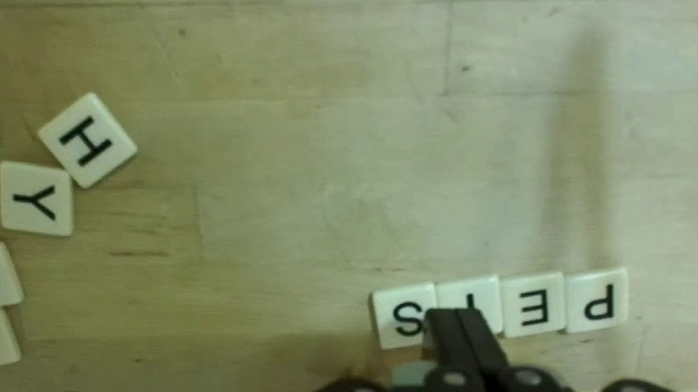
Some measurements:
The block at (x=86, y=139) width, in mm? 19
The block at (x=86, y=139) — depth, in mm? 169
